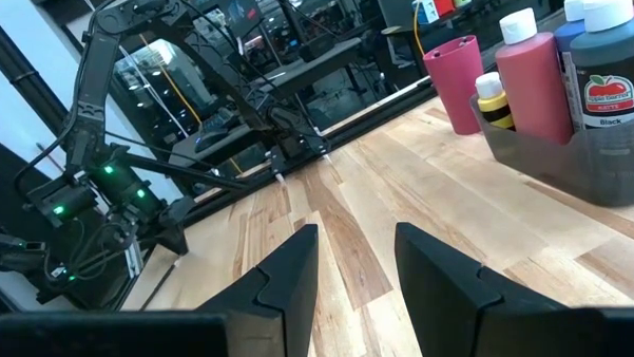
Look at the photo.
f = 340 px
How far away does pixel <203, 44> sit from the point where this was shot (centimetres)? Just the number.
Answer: 62.4
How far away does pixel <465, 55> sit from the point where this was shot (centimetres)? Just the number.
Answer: 45.9
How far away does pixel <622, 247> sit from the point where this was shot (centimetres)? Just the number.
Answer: 24.8
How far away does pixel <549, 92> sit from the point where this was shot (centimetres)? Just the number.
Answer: 30.2
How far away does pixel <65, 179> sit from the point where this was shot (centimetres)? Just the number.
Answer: 52.8
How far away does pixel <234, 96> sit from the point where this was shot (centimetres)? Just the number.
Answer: 67.4
